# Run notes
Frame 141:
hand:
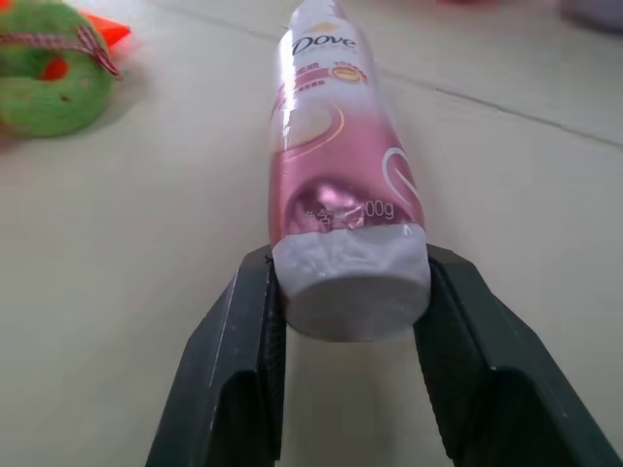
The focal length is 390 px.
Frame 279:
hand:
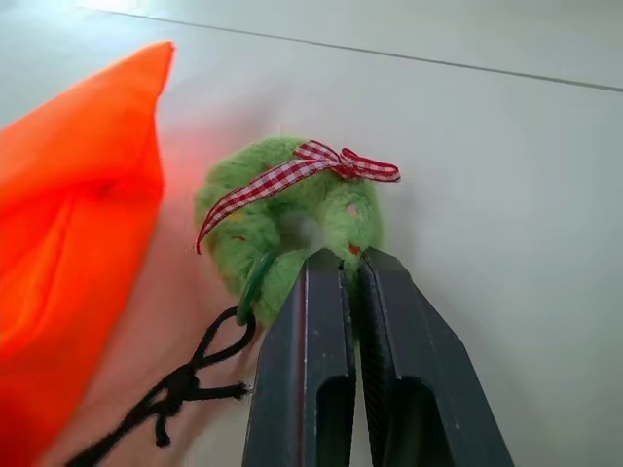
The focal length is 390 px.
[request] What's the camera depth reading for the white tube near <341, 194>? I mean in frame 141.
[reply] 7.8 centimetres
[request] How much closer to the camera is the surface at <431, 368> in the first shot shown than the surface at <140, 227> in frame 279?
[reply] 6.3 centimetres
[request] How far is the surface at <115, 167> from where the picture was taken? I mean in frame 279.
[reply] 12.7 centimetres
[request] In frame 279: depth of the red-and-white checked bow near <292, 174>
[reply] 11.0 centimetres
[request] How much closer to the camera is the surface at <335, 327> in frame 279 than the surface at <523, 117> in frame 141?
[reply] 12.6 centimetres
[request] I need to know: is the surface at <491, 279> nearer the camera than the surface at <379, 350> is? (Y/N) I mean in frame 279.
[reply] N
